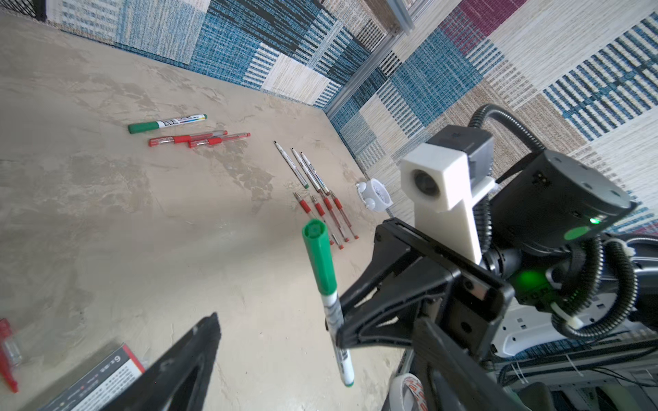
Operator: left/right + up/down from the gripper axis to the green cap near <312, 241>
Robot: You'd move 0.1 centimetres left and 2.3 centimetres up.
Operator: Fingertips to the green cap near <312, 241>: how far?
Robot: About 3.4 centimetres straight-line.
